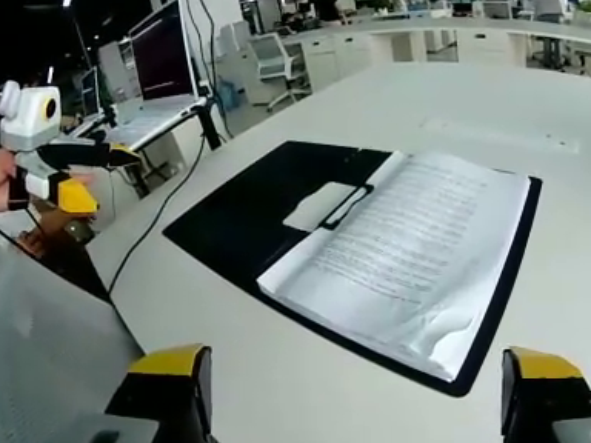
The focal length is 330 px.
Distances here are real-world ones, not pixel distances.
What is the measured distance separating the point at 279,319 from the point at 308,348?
0.047 m

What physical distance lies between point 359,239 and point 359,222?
0.101ft

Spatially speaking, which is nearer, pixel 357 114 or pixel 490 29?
pixel 357 114

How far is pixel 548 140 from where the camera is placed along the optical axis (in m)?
0.412

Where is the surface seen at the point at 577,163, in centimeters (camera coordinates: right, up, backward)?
(41.3, 8.6, -34.2)

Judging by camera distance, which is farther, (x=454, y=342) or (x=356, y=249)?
(x=356, y=249)

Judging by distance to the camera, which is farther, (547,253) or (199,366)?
(547,253)

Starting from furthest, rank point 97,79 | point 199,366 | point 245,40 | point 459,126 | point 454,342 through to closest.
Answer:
point 245,40 > point 97,79 > point 459,126 > point 454,342 > point 199,366

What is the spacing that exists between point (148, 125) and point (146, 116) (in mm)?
110

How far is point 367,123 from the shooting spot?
0.635 m

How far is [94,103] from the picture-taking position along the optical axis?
1.282 meters

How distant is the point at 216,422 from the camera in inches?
9.08

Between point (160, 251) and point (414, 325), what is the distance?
380mm

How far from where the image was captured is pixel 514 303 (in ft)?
0.752

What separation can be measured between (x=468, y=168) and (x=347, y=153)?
8.59 inches

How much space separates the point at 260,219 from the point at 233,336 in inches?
7.53

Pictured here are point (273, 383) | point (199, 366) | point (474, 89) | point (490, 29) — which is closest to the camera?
point (199, 366)

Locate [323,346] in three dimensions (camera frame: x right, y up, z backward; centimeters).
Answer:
(2.2, -10.8, -26.5)

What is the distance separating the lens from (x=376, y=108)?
2.314 feet

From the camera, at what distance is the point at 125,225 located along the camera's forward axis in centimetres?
58.4

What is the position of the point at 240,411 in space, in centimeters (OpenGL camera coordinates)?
(-5.1, -15.6, -23.5)

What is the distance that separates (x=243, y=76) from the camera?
3.678 m

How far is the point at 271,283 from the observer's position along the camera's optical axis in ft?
1.093
